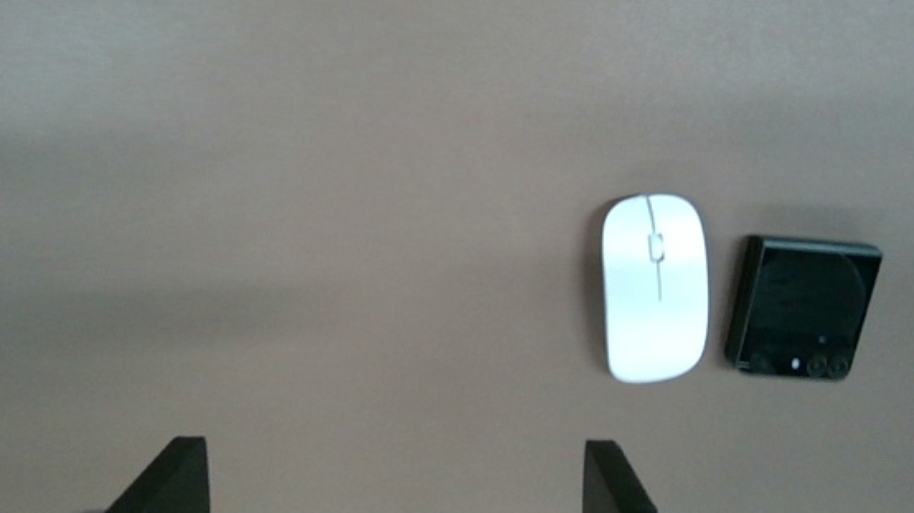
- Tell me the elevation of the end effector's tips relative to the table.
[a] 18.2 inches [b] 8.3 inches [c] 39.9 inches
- b
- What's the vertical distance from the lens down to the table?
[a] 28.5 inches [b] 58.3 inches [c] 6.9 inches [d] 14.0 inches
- d
